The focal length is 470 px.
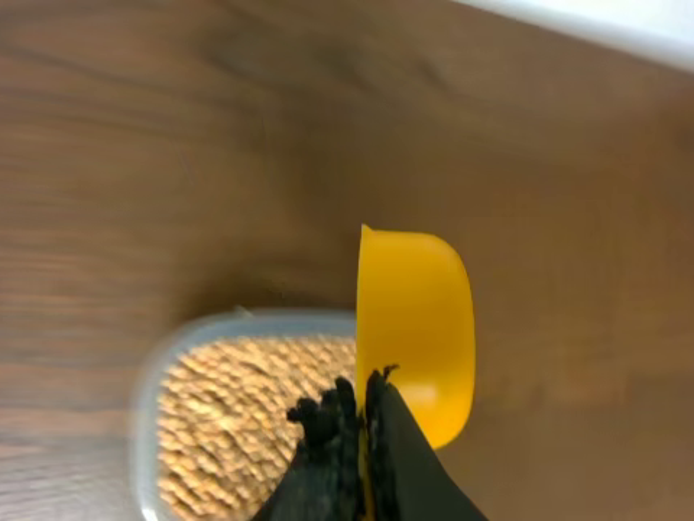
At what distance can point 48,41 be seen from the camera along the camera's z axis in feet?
0.943

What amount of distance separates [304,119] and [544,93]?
9.30 inches

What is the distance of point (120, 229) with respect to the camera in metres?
0.293

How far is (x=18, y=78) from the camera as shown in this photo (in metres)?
0.280

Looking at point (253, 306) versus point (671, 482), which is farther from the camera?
point (671, 482)

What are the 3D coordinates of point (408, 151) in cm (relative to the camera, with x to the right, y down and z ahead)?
(4.9, -8.7, 37.1)

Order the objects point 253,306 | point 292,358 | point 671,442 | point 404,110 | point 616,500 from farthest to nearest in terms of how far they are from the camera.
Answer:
point 671,442, point 616,500, point 404,110, point 253,306, point 292,358

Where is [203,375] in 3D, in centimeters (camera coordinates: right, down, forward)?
(-7.5, 6.0, 24.6)

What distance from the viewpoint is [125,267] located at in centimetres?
29.2

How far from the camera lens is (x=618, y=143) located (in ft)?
1.506

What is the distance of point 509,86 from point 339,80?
0.164m

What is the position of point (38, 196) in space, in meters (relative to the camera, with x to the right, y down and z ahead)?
(-0.184, -0.038, 0.279)

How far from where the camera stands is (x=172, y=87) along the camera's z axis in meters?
0.311

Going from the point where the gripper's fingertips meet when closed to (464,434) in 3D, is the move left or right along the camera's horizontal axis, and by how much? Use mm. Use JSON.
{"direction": "right", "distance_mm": 92}

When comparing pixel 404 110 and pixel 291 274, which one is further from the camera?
pixel 404 110

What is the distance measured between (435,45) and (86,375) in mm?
357

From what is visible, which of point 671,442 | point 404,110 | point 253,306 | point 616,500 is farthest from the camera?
point 671,442

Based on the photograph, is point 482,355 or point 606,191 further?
point 606,191

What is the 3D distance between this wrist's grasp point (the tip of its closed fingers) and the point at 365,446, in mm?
21

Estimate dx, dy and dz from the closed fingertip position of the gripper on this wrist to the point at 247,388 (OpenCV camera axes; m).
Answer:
(-0.055, 0.037, 0.165)

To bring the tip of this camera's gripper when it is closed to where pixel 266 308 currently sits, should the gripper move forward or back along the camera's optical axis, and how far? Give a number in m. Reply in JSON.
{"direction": "forward", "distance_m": 0.225}

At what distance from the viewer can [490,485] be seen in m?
0.371

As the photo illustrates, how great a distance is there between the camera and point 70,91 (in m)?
0.289

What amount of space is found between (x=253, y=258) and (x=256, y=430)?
0.373ft

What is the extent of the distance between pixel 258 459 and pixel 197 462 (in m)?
0.034

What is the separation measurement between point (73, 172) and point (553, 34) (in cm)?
42.8

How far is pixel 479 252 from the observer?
1.267ft
